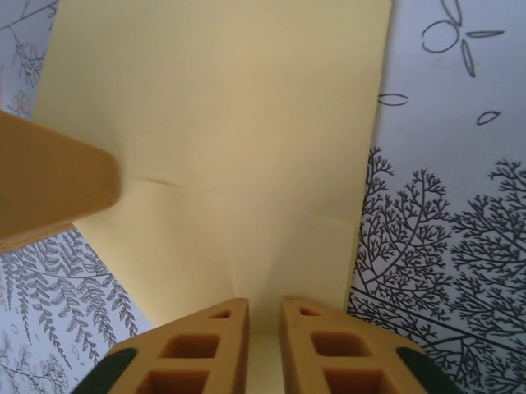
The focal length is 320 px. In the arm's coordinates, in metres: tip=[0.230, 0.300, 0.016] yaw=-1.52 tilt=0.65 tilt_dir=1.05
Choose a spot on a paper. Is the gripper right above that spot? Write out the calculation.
Paper: pixel (233, 98)
Spot straight below the gripper: (271, 310)
Gap right in the image ≈ -0.013 m
Gap up in the image ≈ 0.062 m
Image right, in the arm's axes = (cos(yaw), sin(yaw)) = (cos(-1.52), sin(-1.52)) = (0.051, -0.999)
Image up, in the arm's axes = (-sin(yaw), cos(yaw)) = (0.999, 0.051)
Move = gap right * image right + gap up * image up = -0.013 * (0.051, -0.999) + 0.062 * (0.999, 0.051) = (0.061, 0.016) m
Goal = tip + move = (0.230, 0.300) + (0.061, 0.016) = (0.291, 0.316) m
Distance to move = sqrt(0.061^2 + 0.016^2) = 0.063 m
Lined up (within 0.02 m)? 0.063 >= 0.02, so no
